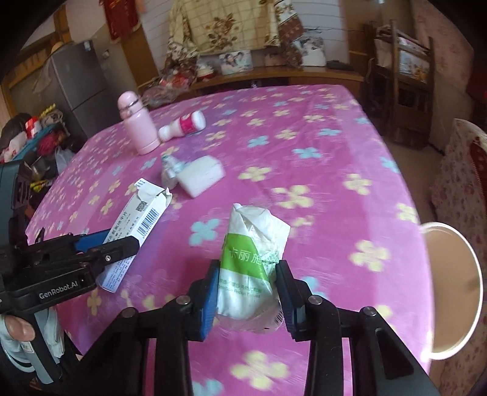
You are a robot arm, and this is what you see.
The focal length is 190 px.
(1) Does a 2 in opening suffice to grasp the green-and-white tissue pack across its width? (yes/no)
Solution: Yes.
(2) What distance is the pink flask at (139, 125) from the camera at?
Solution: Around 13.7 in.
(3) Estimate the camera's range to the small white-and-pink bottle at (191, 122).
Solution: Around 14.6 in.
